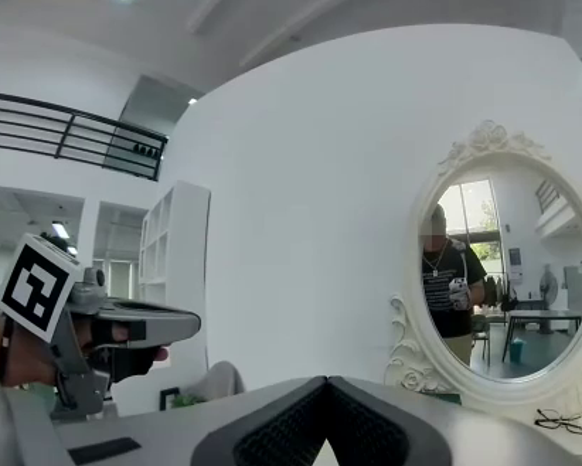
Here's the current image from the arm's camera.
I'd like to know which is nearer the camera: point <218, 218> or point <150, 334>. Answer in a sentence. Checking point <218, 218> against point <150, 334>, the one with less depth is point <150, 334>.
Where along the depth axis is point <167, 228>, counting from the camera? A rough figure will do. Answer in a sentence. Point <167, 228> appears at a camera distance of 51 in.
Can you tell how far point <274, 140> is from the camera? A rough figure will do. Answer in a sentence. The distance from the camera to point <274, 140> is 43 in.
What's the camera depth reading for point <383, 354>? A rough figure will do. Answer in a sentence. Point <383, 354> lies at roughly 20 in from the camera.
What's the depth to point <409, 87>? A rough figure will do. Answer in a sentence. Measured from the camera, point <409, 87> is 25 in away.
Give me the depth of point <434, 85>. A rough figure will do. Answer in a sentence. Seen from the camera, point <434, 85> lies at a depth of 22 in.
